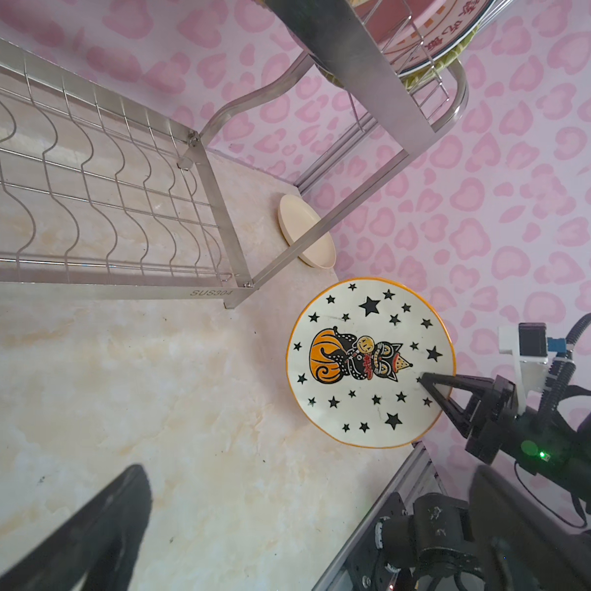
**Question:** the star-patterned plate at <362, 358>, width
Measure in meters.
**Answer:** 0.181 m

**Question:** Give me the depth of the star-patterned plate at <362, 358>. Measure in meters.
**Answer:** 0.452 m

